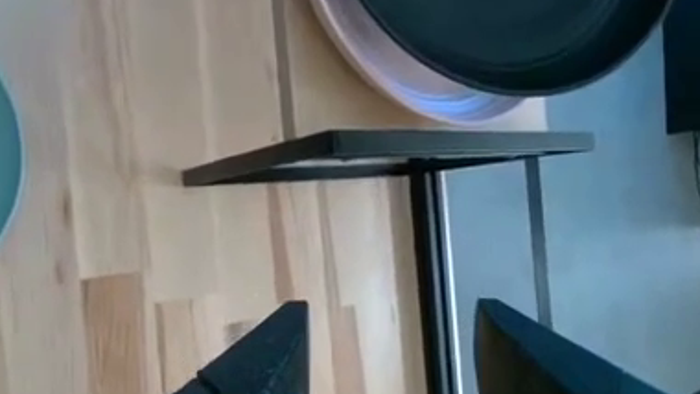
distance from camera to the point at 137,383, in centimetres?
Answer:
37.3 centimeters.
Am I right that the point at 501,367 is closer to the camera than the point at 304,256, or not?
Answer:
Yep.
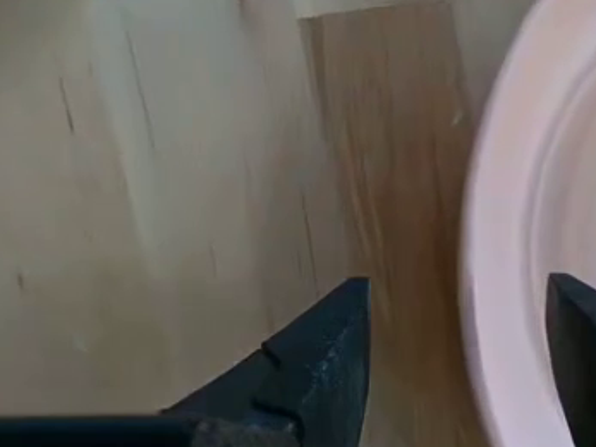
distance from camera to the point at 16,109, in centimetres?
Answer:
12.7 centimeters.
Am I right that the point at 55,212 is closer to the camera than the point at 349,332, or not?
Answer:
Nope.
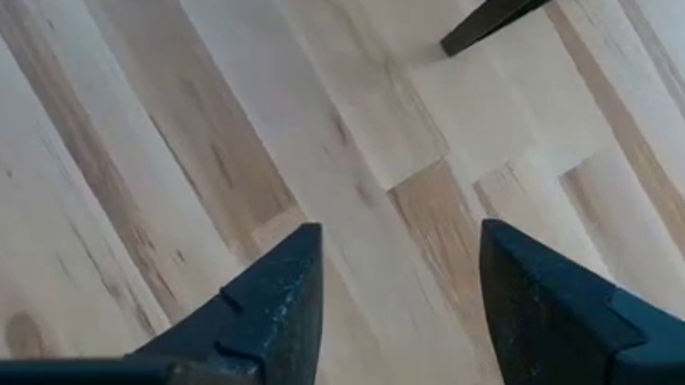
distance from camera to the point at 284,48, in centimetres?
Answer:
29.4 centimeters.
